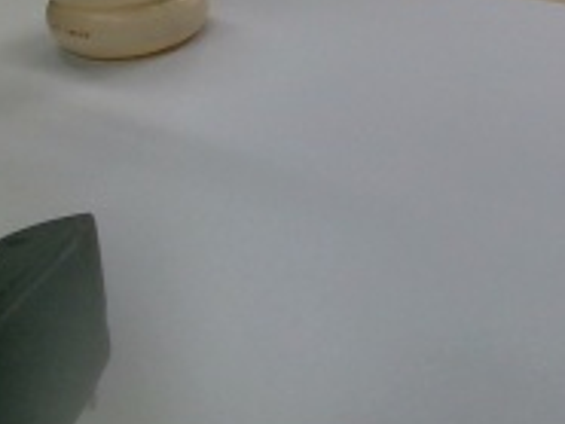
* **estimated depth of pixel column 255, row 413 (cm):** 19.6
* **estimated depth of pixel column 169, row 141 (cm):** 33.2
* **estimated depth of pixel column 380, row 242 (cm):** 24.8
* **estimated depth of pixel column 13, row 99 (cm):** 39.3
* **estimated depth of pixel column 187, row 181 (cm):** 30.1
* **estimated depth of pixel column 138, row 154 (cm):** 32.4
